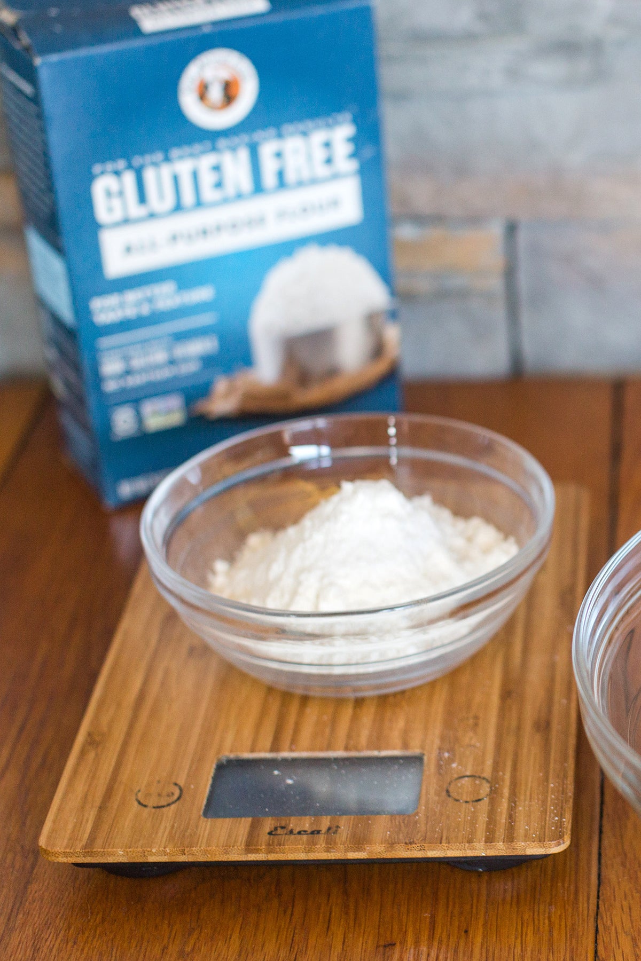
the mound of flour near x=362, y=552 depth from viewpoint	588 millimetres
the glass mixing bowl near x=311, y=477 long side	147 millimetres
distance from camera to the digital kitchen scale near x=329, y=754	564 millimetres
max dimension of the bowl rim near x=306, y=616	135 millimetres
the mound of flour near x=362, y=552 maximum length	105 millimetres
distant one of the bowl rim near x=306, y=616, the glass mixing bowl near x=311, y=477	The glass mixing bowl
